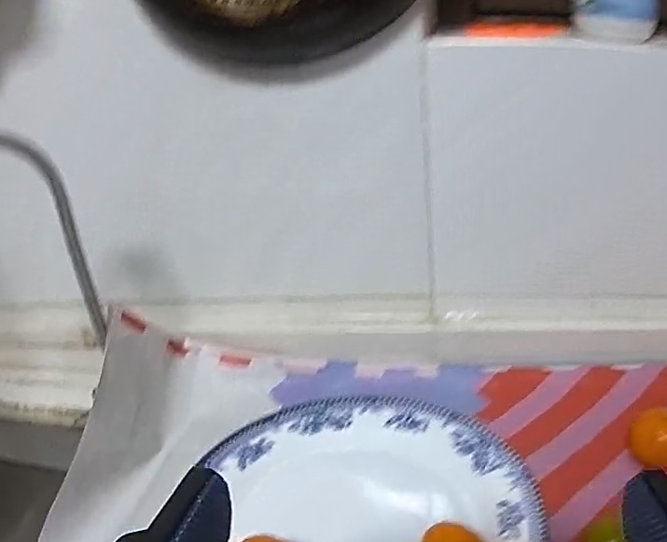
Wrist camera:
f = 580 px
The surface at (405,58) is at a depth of 35.4 cm.
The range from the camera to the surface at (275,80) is 37.6 cm.
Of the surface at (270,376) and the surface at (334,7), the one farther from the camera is the surface at (270,376).
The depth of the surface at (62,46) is 39.2 cm.
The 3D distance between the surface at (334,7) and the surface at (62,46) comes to 22.7 cm.
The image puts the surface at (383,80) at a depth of 36.3 cm.
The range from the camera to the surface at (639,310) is 39.1 cm.
